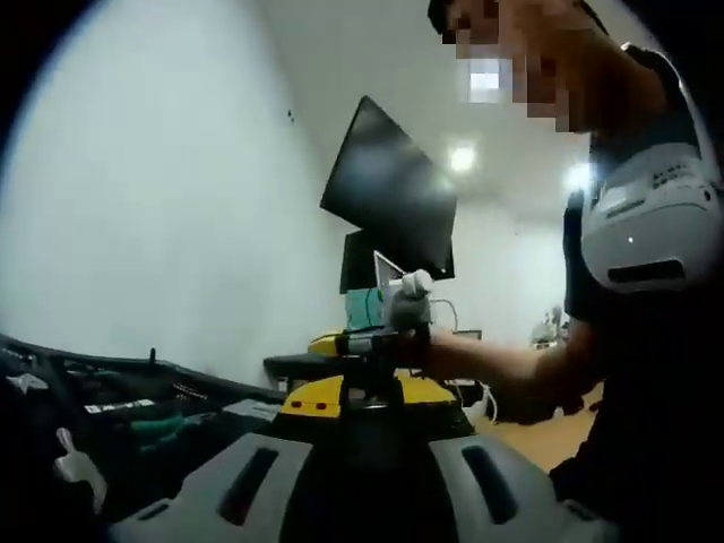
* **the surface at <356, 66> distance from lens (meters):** 1.16
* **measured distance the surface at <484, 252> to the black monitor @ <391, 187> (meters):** 2.26
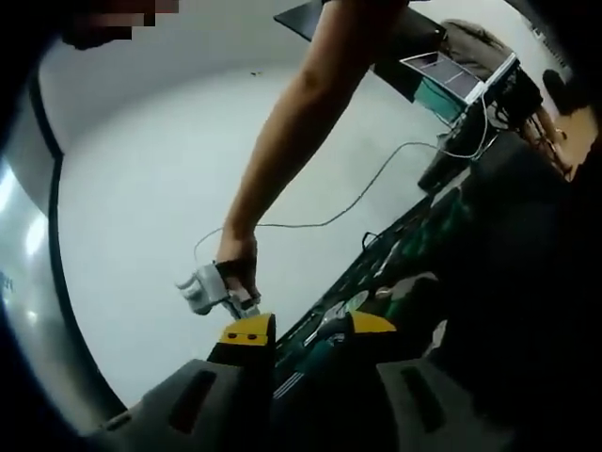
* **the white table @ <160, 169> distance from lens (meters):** 0.67
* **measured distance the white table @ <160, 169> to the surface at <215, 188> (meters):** 0.30
